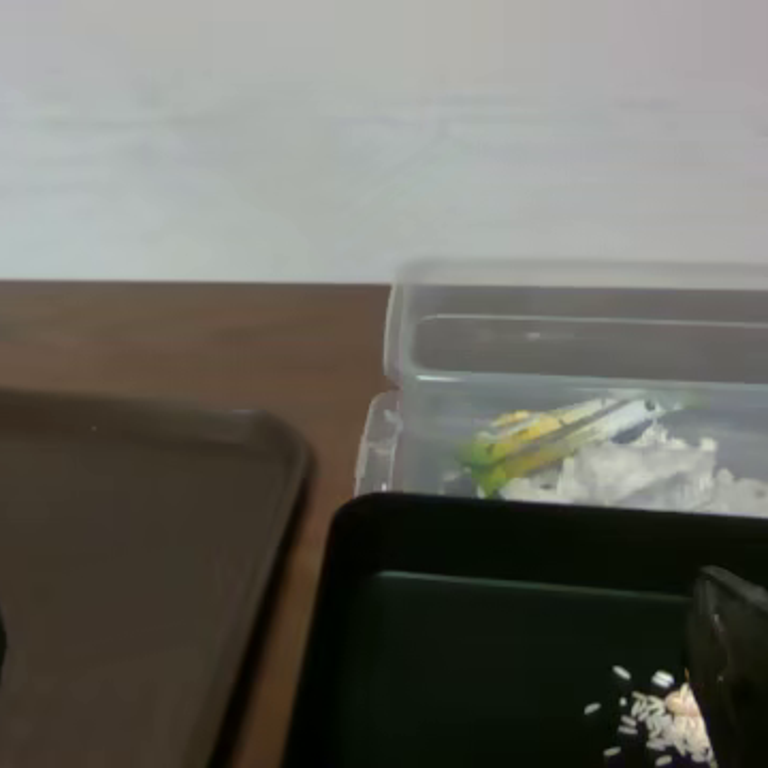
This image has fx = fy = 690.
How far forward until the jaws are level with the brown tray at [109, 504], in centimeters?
23.5
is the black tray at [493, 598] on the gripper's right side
yes
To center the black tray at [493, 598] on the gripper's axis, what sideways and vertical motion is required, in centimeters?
right 7.3, down 14.5
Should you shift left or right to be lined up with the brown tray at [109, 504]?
left
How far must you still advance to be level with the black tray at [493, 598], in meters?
0.169
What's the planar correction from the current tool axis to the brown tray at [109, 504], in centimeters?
left 11.8, down 14.2
